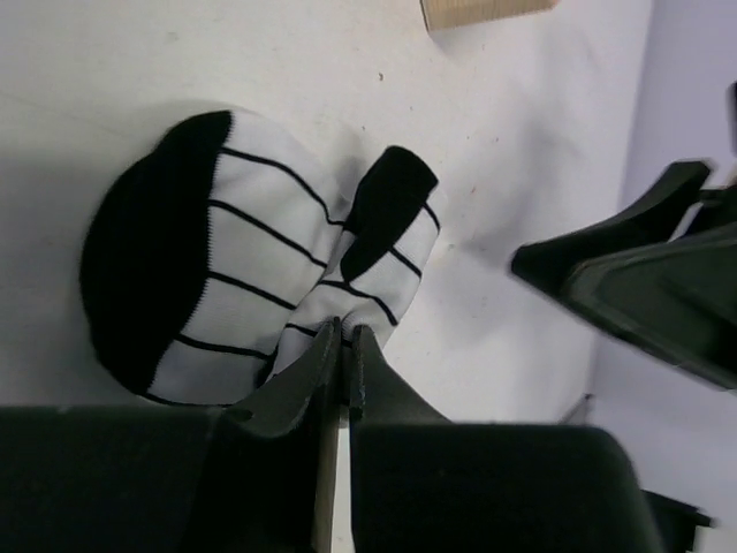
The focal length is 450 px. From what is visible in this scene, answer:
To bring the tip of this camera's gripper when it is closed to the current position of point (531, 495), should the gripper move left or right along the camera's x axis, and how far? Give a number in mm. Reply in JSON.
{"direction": "right", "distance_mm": 17}

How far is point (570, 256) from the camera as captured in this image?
21.5 cm

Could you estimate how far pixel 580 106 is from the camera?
1.349ft

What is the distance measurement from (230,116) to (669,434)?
0.785 meters

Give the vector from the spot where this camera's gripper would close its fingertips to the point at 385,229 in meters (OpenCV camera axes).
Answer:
(0.012, -0.034, 0.002)

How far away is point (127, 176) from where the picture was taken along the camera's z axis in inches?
4.25

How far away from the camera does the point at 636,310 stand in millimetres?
170

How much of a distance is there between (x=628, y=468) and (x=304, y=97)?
14.4 cm

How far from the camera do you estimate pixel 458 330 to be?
10.91 inches

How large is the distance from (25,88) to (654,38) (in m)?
0.816

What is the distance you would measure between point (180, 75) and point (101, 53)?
0.019 meters

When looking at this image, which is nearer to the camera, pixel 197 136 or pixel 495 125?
pixel 197 136

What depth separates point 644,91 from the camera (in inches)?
26.29

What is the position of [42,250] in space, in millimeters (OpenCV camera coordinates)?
(-71, -6, 98)

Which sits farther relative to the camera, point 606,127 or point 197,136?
point 606,127

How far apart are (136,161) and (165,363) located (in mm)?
50

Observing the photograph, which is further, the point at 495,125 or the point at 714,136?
the point at 714,136

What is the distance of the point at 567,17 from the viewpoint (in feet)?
1.127

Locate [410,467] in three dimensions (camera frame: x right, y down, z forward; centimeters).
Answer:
(0.3, 1.3, 3.2)

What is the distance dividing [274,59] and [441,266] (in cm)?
14.2

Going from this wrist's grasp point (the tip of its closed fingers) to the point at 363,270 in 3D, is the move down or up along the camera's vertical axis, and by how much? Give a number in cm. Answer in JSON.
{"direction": "up", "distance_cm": 2.1}

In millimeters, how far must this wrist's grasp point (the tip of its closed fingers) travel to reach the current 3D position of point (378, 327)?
12

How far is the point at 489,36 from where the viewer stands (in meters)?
0.248

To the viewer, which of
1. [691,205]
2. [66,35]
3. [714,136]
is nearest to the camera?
[66,35]

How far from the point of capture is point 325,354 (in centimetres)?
11.1

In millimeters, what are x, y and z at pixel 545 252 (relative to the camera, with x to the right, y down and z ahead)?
(84, -13, 212)

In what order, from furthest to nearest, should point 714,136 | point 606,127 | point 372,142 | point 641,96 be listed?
point 641,96 → point 714,136 → point 606,127 → point 372,142
